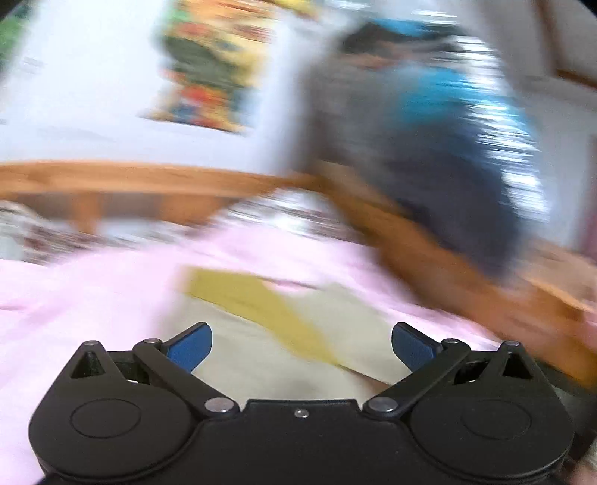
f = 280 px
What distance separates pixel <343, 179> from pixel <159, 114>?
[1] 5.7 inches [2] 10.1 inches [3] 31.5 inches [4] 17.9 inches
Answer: [4] 17.9 inches
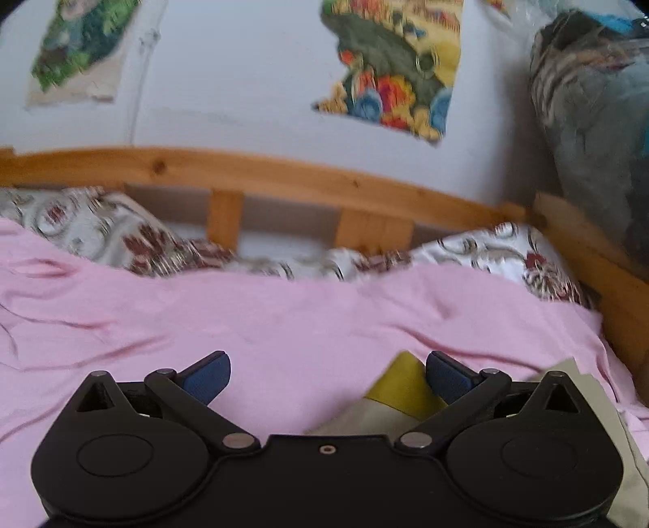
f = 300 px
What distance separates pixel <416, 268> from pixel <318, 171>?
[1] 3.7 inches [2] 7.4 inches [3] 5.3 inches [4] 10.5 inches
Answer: [2] 7.4 inches
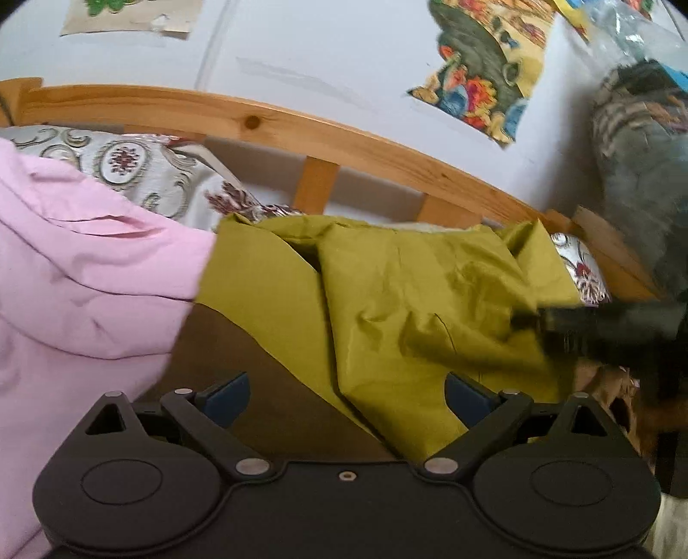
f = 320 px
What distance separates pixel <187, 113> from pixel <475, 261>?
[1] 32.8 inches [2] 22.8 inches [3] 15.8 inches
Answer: [3] 15.8 inches
